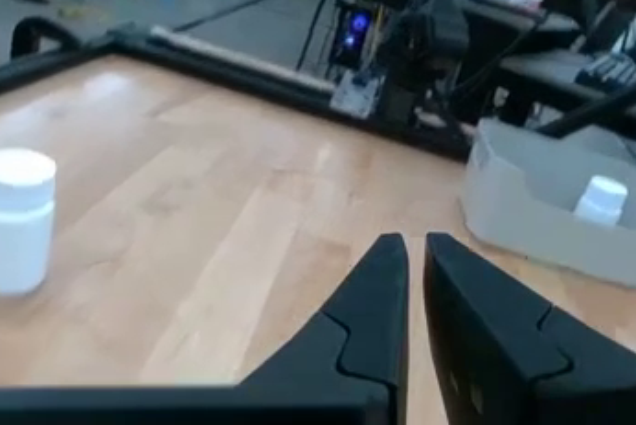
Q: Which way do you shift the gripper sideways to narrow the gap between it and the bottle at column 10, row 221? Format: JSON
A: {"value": "left"}
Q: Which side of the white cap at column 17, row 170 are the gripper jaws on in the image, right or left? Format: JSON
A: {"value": "right"}
